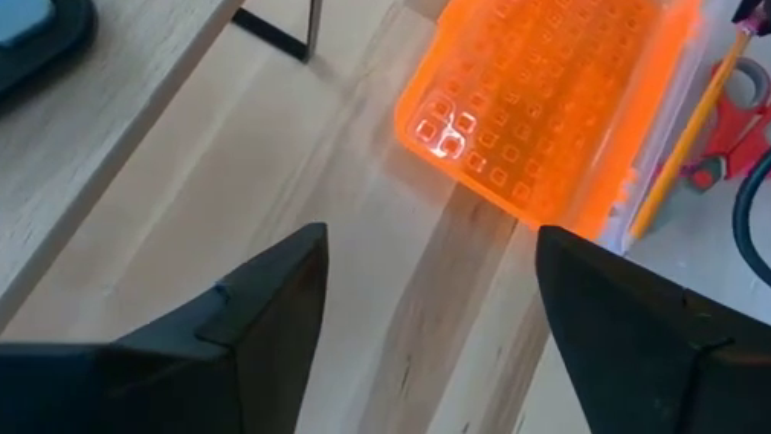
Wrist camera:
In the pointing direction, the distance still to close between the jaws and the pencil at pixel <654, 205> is 16.0cm.
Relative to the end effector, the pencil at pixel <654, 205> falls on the right.
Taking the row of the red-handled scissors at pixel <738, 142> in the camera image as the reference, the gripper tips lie below it.
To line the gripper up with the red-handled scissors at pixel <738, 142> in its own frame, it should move 21.3cm to the right and 4.2cm down.
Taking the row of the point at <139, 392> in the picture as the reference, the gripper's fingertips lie above it.
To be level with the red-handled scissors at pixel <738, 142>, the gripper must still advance 21.2cm.
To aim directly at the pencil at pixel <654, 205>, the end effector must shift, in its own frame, down.
